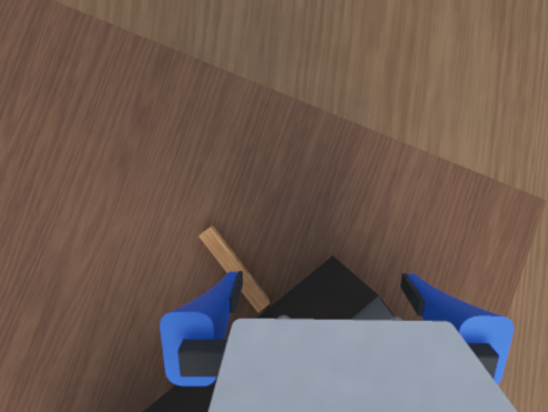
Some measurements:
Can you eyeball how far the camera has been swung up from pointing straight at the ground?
6°.

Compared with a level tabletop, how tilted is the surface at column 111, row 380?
0°.

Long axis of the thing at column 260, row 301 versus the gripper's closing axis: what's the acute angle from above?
53°.

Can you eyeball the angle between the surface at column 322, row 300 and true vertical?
0°.

